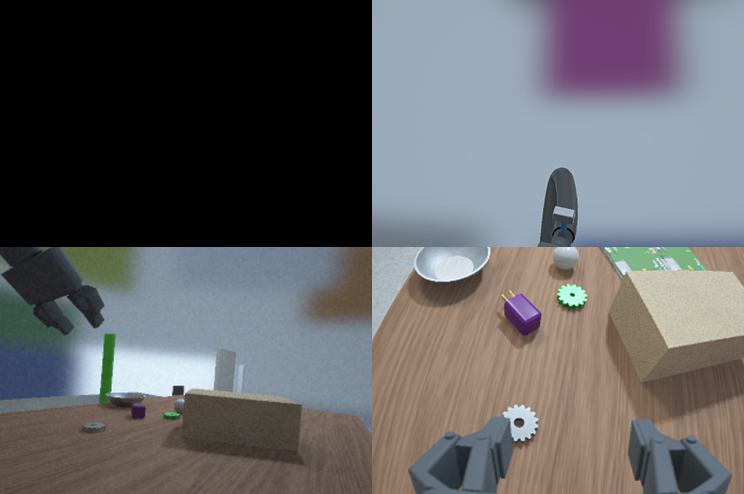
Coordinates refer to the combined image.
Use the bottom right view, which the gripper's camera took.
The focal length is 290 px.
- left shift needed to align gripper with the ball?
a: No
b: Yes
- b: Yes
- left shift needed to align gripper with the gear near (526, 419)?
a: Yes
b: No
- a: Yes
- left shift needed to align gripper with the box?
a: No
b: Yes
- a: No
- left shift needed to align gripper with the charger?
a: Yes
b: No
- a: Yes
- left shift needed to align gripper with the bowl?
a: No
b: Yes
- b: Yes
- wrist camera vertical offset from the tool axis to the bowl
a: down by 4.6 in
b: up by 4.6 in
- b: up by 4.6 in
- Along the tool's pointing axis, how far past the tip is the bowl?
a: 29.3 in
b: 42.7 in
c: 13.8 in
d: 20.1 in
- c: 13.8 in
